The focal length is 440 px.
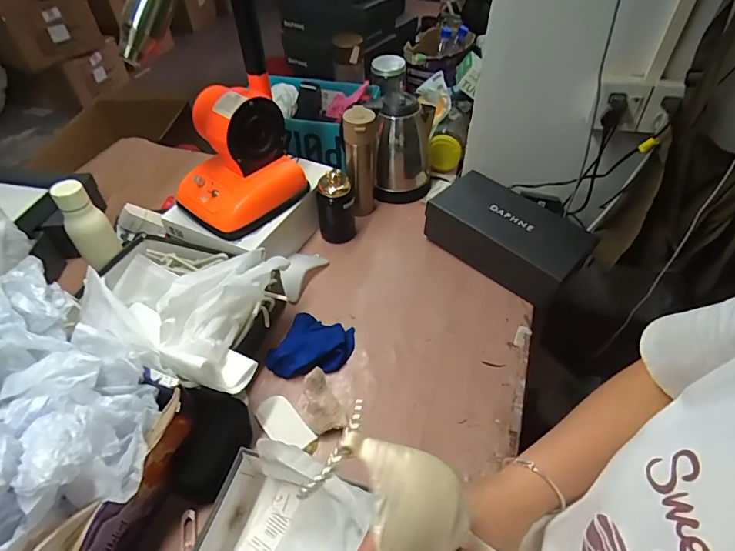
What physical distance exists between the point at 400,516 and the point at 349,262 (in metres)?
0.689

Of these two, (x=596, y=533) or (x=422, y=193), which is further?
(x=422, y=193)

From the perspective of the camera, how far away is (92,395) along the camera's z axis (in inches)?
19.99

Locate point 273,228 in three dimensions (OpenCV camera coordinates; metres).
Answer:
(-0.180, -0.090, 0.839)

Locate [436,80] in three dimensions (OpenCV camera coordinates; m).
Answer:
(0.178, -0.501, 1.120)

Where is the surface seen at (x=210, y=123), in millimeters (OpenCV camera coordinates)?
(-271, -262, 753)

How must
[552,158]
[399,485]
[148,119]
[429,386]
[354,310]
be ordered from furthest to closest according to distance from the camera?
1. [148,119]
2. [552,158]
3. [354,310]
4. [429,386]
5. [399,485]

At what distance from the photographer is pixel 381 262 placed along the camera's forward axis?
92.4 cm

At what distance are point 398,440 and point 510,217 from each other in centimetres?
47.4

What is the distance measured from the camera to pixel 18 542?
0.417 metres

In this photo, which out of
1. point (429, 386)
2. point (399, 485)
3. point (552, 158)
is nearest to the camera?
point (399, 485)

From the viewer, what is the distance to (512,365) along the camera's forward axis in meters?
0.746

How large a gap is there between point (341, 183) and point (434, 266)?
25.3 cm

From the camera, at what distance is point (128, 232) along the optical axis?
3.026 ft

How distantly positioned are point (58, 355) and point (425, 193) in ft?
2.507

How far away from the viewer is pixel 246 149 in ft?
2.523

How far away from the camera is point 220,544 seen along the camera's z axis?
57.1cm

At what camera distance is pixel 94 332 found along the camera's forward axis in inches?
22.10

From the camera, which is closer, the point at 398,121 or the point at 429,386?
the point at 429,386

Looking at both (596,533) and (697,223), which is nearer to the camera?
(596,533)

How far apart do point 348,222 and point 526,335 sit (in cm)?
41.9

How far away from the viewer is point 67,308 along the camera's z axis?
0.613 m

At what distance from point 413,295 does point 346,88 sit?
0.602m
